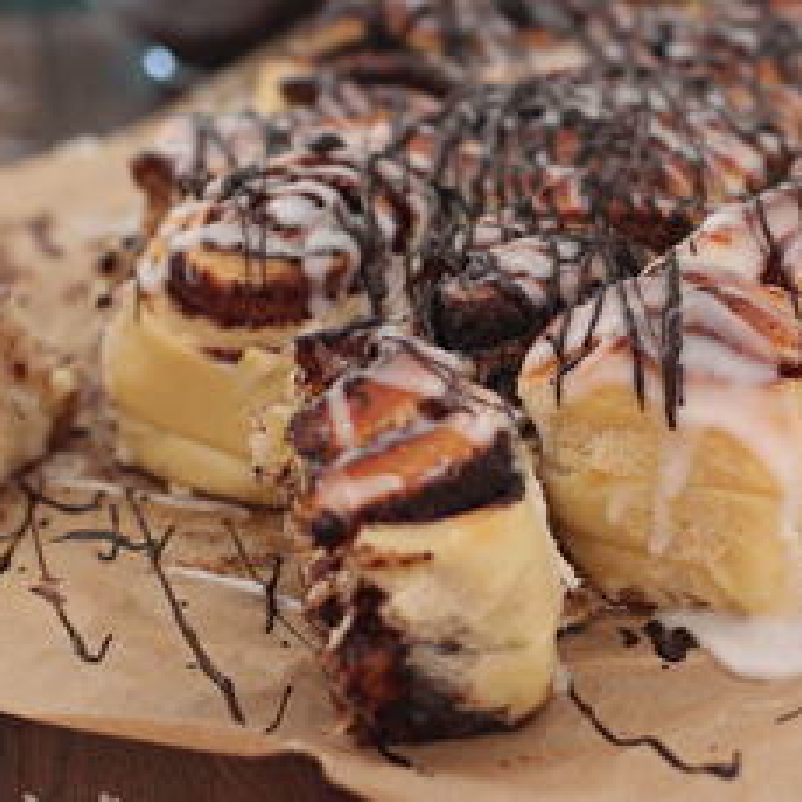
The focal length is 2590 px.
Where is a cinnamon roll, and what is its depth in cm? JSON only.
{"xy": [415, 537], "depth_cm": 40.0}
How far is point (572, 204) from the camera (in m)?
0.491
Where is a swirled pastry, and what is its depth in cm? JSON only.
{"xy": [761, 408], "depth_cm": 42.4}
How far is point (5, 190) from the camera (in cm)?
61.5
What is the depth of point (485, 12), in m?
0.607
